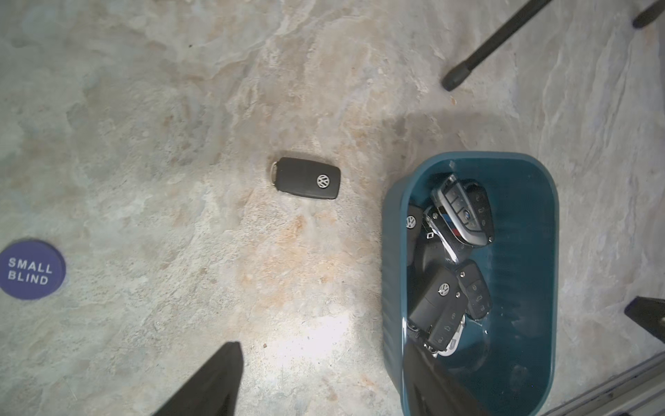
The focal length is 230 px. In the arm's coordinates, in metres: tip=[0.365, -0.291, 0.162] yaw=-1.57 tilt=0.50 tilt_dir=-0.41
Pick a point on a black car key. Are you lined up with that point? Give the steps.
Black car key: at (303, 178)
Where the gripper would land: (294, 268)
Error right in the image ≈ 0.008 m
Error up in the image ≈ 0.083 m
Image right, in the arm's axes = (cos(yaw), sin(yaw)) = (cos(-1.57), sin(-1.57)) = (0.001, -1.000)
Image up, in the arm's axes = (-sin(yaw), cos(yaw)) = (1.000, 0.001)
Move = error right × image right + error up × image up = 0.008 × (0.001, -1.000) + 0.083 × (1.000, 0.001) = (0.083, -0.008) m
Goal = tip + move = (0.365, -0.291) + (0.083, -0.008) = (0.448, -0.299) m
Length of the move = √(0.083² + (-0.008)²) = 0.083 m
Lined up (within 0.02 m)? 0.083 ≥ 0.02, so no
